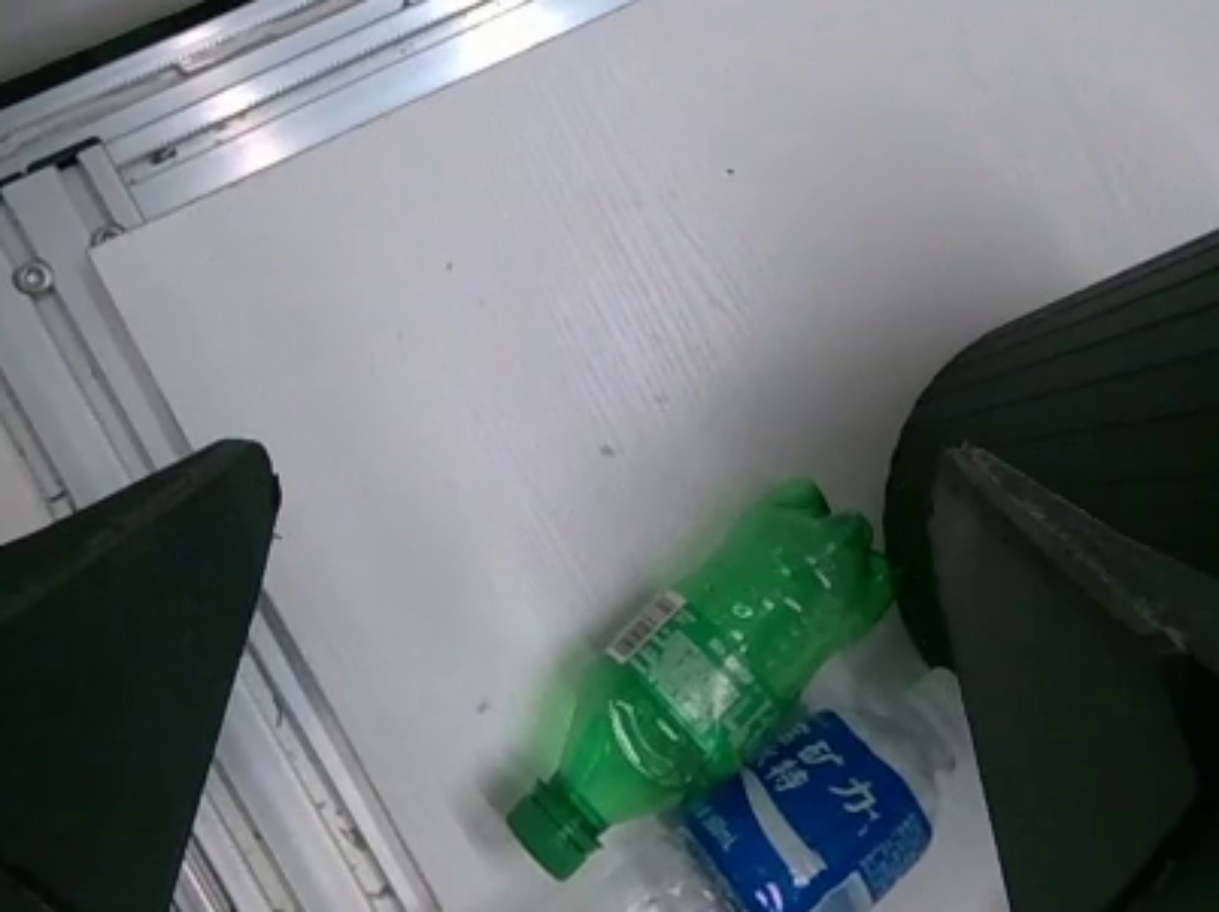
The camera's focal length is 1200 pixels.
I need to know whether the green bottle at (x=708, y=677) is narrow enough for fingers that open to 9.9 centimetres. Is it? Return a boolean.
True
Imagine sliding the blue-label bottle at (x=814, y=828) to where the green bottle at (x=708, y=677) is: how far left/right, up/down and forward/back does it go, by the camera's axes? [centimeters] Positive means right and down and forward.
-3.6, -5.1, 0.0
